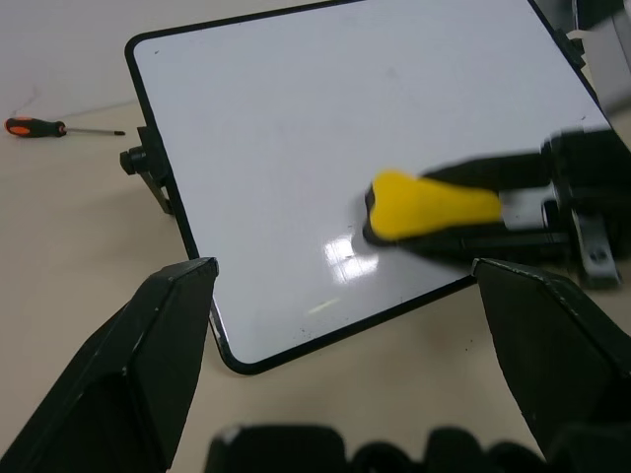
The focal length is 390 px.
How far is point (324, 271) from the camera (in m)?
0.198
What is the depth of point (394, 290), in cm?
20.0
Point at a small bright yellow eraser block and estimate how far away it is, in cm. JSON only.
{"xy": [412, 206], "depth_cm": 19.8}
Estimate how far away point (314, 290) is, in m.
0.195
